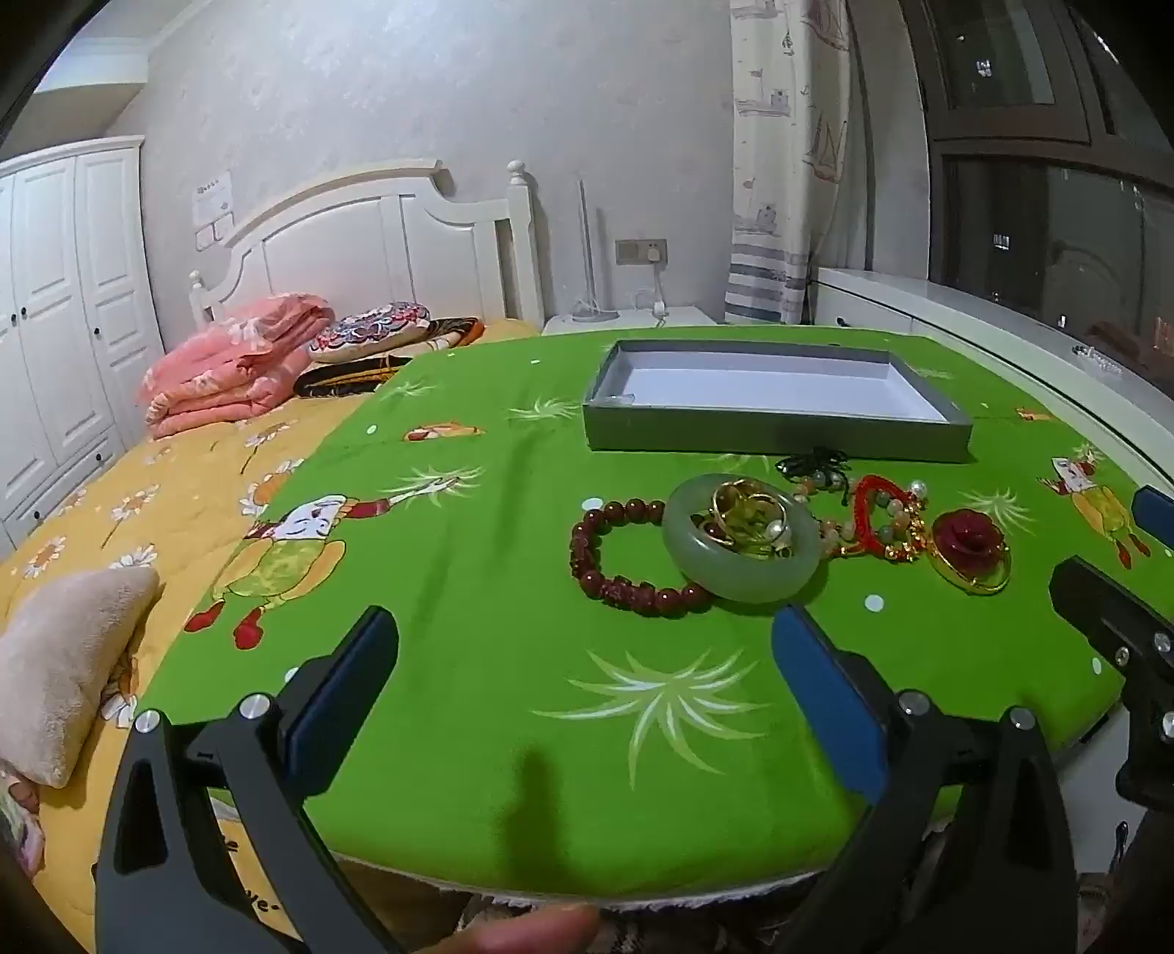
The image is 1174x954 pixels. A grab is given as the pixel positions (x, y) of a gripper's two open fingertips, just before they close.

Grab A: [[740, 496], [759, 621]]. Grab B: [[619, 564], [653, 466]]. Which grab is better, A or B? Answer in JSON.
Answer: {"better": "A", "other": "slips"}

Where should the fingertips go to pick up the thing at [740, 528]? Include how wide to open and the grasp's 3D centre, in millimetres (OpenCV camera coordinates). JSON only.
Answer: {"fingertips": [[655, 528], [809, 606]], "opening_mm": 87, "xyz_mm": [65, 38, 199]}

